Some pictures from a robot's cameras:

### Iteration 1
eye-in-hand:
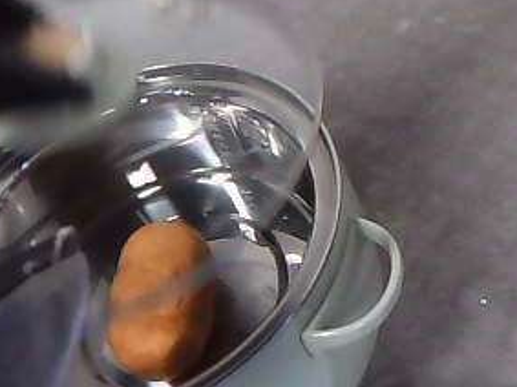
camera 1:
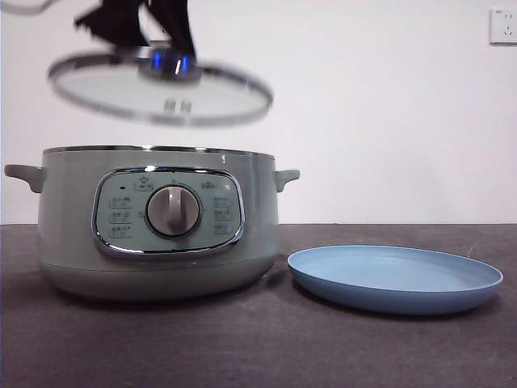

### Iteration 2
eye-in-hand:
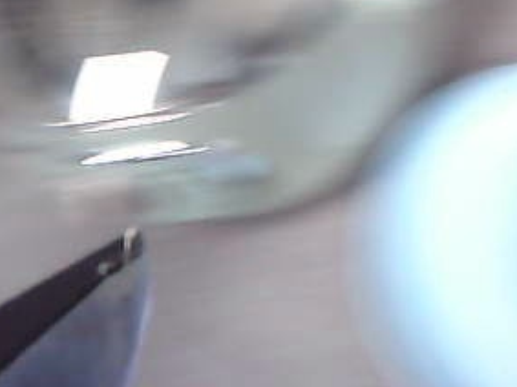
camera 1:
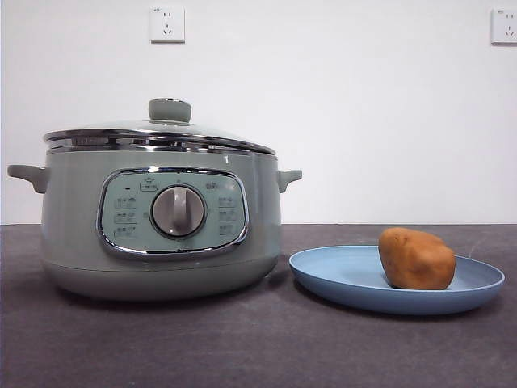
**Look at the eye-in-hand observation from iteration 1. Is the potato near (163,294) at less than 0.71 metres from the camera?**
Yes.

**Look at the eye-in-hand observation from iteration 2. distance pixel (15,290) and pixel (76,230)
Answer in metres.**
0.046 metres.

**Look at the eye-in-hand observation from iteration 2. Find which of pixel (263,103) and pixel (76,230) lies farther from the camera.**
Pixel (76,230).

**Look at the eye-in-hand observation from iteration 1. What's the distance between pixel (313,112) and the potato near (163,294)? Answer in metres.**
0.130 metres.

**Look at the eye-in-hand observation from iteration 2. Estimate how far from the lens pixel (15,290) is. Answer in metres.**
0.503 metres.

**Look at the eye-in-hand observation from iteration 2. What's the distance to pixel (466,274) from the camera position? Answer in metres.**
0.406 metres.

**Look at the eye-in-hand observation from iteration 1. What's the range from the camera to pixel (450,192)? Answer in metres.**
0.576 metres.

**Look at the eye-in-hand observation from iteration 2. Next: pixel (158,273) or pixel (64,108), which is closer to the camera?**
Pixel (64,108).

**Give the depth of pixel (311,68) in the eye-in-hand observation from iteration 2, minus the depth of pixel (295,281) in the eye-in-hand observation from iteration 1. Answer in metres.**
-0.067 metres.

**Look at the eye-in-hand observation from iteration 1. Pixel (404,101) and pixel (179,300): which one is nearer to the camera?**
Pixel (179,300).

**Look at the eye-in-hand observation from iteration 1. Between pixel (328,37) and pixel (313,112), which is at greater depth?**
Pixel (328,37).

